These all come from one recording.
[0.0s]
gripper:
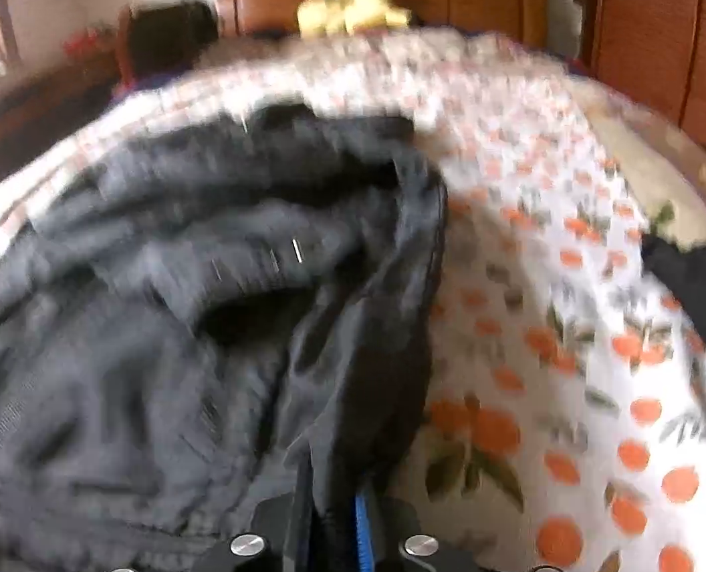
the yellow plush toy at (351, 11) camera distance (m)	1.42
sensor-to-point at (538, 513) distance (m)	0.13
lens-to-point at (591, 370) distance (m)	0.21
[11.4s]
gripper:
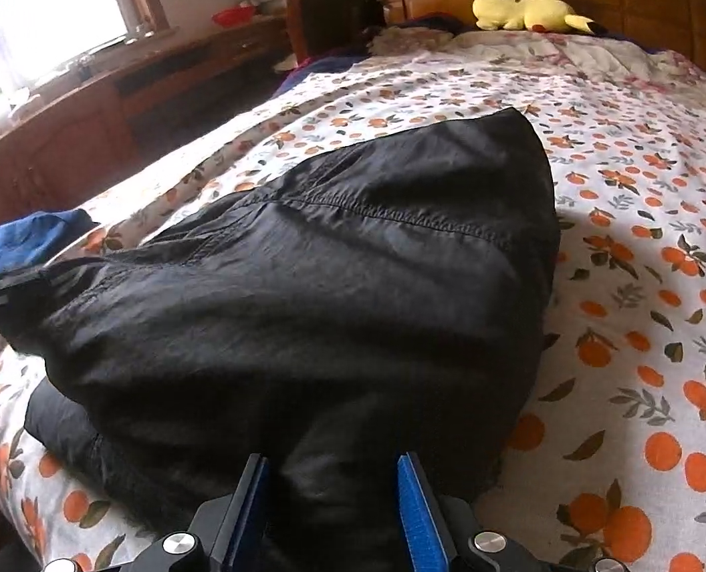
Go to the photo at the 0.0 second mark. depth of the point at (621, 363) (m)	0.22
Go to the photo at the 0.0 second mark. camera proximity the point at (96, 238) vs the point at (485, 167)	point at (96, 238)
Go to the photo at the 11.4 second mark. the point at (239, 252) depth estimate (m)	0.21
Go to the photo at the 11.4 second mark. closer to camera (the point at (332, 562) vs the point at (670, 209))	point at (332, 562)
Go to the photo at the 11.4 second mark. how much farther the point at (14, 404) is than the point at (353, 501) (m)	0.14
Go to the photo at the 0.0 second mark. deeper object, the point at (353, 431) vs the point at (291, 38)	point at (291, 38)
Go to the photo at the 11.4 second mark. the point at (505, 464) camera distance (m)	0.16
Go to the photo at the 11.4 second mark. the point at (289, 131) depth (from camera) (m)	0.63
